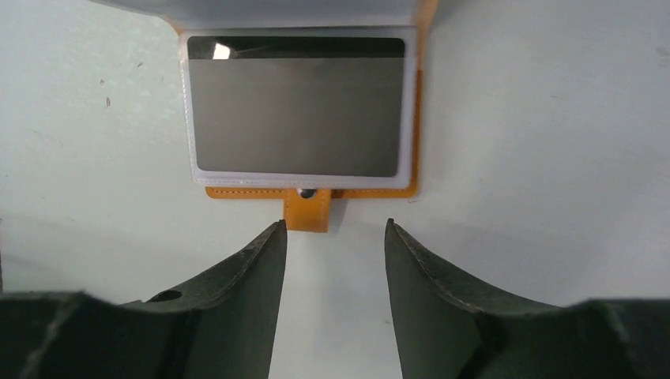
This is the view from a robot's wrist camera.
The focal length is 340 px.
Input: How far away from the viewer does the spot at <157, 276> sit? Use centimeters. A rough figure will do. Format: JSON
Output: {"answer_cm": 19}
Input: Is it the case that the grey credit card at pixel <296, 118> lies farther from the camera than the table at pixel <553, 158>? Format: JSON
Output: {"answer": false}
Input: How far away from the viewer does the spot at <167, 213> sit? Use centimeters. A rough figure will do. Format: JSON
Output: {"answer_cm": 18}
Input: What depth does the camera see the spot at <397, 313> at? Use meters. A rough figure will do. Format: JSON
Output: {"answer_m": 0.11}
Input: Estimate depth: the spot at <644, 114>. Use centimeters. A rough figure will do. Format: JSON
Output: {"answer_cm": 15}
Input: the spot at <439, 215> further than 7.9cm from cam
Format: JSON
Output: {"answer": true}
